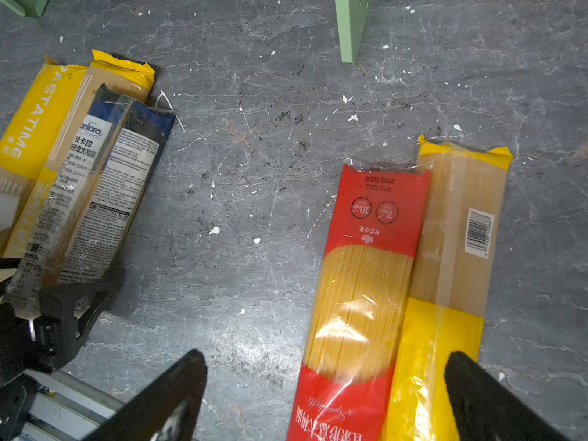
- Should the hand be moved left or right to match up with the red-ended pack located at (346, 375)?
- Right.
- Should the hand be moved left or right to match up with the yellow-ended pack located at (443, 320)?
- Right.
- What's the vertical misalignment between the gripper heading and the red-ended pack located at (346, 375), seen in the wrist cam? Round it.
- Down by 11 cm.
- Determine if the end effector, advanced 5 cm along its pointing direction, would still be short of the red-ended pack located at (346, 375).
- Yes.
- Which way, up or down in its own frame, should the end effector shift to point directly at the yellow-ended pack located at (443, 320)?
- Down.
